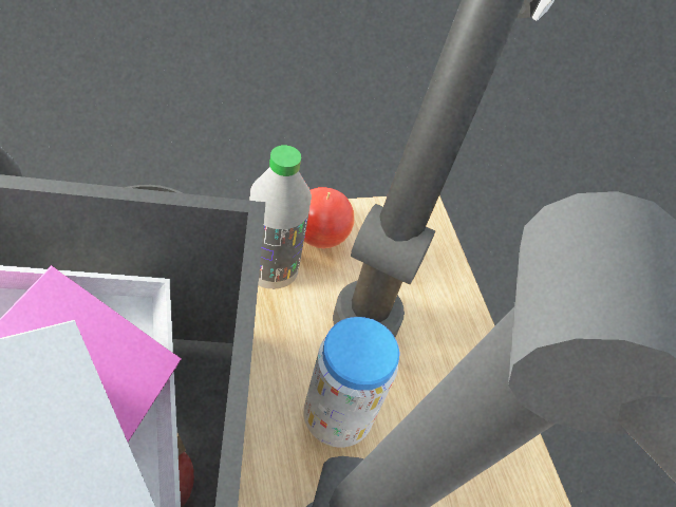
(1) Give the depth of the jar at (350, 380) relative to the camera.
A) 21.4 inches B) 31.3 inches C) 45.8 inches D) 14.6 inches
Solution: A
(2) Could you estimate how far the bottle at (282, 217) is from the camera?
A) 12.8 inches B) 25.9 inches
Solution: B
(3) Quick one: depth of the spot at pixel (16, 477)?
A) 13.6 inches B) 21.6 inches
Solution: A
(4) What is the depth value of the spot at pixel (239, 77)?
A) 145.8 inches B) 87.1 inches C) 244.2 inches
Solution: B
(5) Given the spot at pixel (397, 450) and the spot at pixel (221, 315), return the one closer to the camera.
A) the spot at pixel (221, 315) B) the spot at pixel (397, 450)
Solution: B
